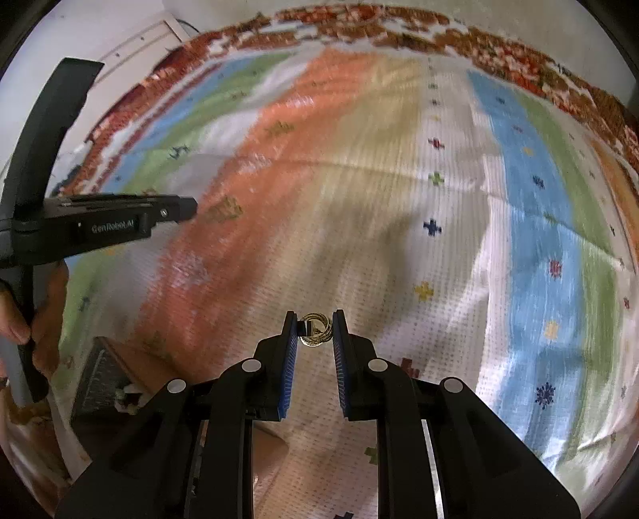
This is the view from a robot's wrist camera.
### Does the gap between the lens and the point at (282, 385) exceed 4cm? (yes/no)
Yes

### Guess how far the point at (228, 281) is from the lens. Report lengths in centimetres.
Roughly 18.9cm

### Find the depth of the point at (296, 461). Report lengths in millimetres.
Roughly 123mm

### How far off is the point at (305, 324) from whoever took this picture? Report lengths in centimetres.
Roughly 11.9cm

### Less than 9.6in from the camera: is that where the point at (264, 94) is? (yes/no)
No

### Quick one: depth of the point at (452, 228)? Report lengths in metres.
Roughly 0.181m

